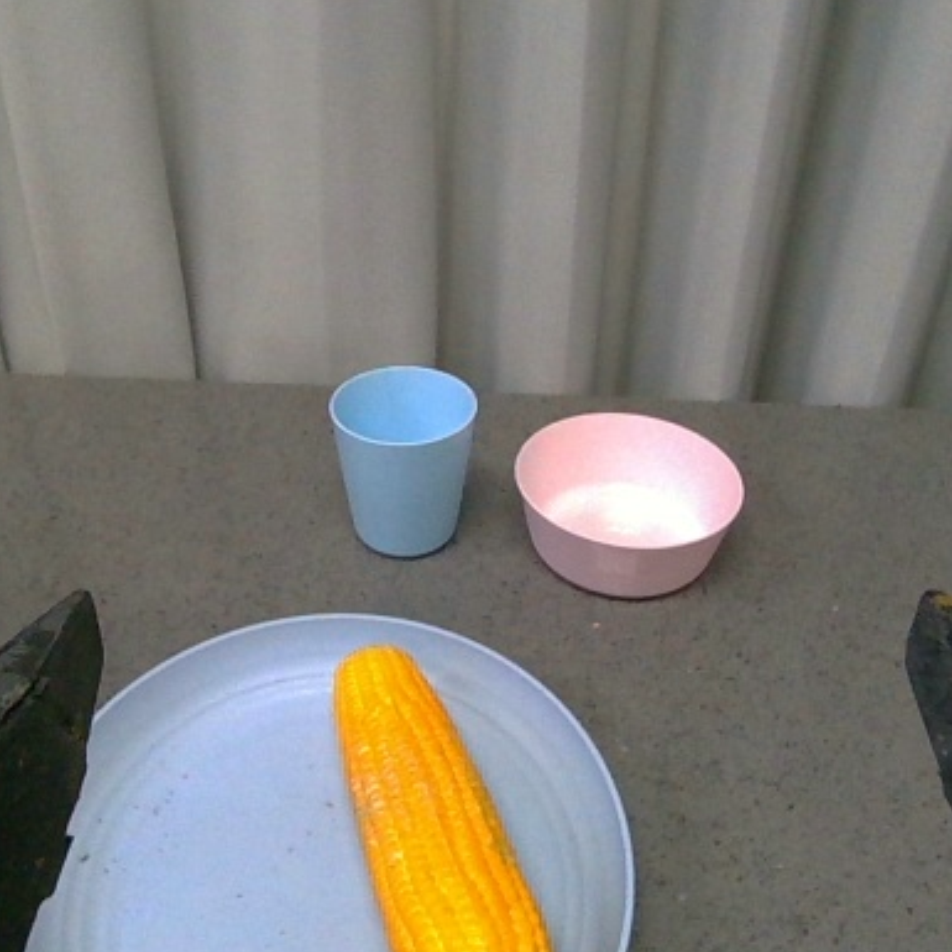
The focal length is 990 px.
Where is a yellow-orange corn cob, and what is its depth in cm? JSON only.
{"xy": [461, 913], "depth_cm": 31.0}
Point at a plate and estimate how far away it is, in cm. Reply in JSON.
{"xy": [213, 854], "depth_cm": 38.2}
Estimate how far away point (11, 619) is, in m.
0.507
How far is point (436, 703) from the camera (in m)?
0.393
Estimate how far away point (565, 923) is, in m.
0.353
